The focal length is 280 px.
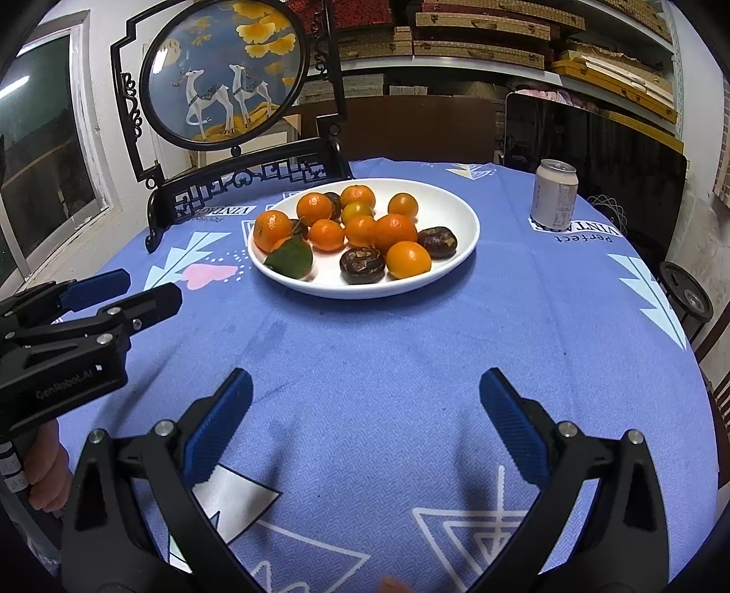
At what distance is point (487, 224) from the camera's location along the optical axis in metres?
0.339

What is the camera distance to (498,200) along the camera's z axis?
394 mm

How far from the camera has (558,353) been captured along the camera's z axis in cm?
17.6

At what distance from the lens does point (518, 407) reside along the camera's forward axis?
7.8cm

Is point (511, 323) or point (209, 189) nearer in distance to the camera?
point (511, 323)

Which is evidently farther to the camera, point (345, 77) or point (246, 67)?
point (345, 77)

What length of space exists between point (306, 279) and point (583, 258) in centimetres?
32.1

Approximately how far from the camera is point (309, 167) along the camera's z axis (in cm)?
46.8

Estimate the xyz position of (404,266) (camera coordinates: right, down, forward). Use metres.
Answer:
(0.032, -0.019, 0.232)

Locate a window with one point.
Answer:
[46,136]

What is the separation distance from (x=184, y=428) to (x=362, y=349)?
5.91 inches

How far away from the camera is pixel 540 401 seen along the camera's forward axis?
152 mm

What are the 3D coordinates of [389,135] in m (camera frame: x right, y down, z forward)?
(0.100, -0.626, 1.020)

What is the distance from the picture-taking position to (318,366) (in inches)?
7.75

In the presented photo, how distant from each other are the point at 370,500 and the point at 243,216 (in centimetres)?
43.3

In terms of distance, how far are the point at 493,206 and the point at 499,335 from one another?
0.256 m

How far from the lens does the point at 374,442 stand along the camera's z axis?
0.493 feet

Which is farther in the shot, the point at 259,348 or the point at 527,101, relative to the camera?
the point at 527,101
